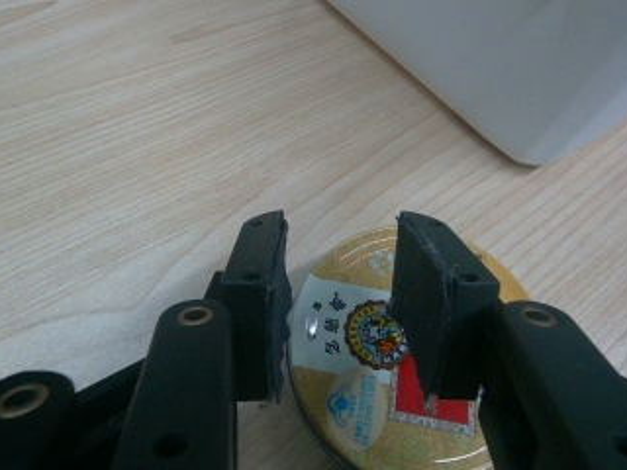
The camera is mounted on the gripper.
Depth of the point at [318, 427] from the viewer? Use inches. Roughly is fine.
4 inches
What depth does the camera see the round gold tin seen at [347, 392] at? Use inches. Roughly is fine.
4 inches
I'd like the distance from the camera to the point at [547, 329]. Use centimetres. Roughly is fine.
7 centimetres
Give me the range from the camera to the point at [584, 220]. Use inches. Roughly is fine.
7 inches
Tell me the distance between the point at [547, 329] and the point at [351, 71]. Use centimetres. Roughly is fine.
16 centimetres
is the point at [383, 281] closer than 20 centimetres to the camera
yes
